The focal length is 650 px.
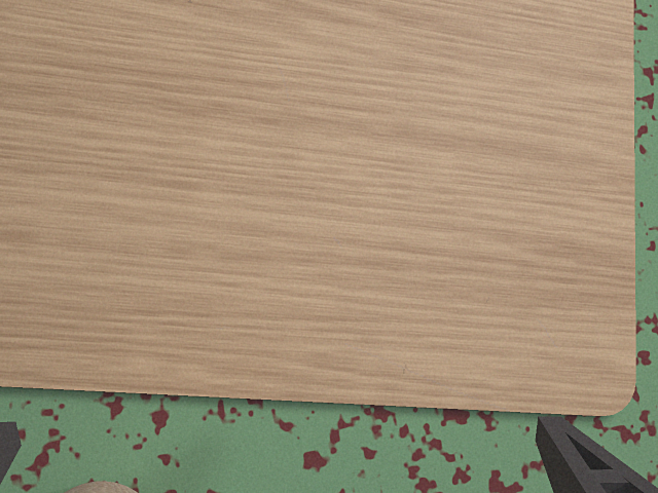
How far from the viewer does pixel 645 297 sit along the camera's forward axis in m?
0.202

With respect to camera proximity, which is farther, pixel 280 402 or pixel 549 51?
pixel 549 51

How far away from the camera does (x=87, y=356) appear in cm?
16.5

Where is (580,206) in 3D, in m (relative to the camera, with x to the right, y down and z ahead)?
(0.077, -0.012, 0.199)

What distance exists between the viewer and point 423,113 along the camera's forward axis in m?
0.193

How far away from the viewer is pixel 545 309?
0.629 ft

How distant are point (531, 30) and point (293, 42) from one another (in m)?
0.076

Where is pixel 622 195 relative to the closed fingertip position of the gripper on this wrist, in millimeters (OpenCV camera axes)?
(100, -44, 102)

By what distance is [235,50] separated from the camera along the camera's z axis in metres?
0.184

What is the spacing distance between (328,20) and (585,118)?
86 mm

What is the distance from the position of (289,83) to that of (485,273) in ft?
0.260

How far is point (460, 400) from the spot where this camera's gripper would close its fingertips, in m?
0.095

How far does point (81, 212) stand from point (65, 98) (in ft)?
0.103

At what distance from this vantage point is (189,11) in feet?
0.600

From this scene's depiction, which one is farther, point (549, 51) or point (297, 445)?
point (549, 51)

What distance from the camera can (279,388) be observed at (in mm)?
173

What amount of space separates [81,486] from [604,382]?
5.80 inches

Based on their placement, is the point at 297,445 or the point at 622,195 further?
the point at 622,195

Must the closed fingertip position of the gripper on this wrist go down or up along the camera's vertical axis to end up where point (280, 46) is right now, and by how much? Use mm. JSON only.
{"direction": "up", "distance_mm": 86}

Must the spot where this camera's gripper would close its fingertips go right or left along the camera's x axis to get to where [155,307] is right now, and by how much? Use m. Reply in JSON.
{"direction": "left", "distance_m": 0.037}

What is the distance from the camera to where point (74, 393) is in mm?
166

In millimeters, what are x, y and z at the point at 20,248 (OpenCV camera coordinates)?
(-79, 0, 166)

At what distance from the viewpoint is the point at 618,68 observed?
208 mm

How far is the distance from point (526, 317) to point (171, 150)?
11.2cm

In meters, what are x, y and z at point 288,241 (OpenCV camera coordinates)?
(-0.011, -0.001, 0.179)
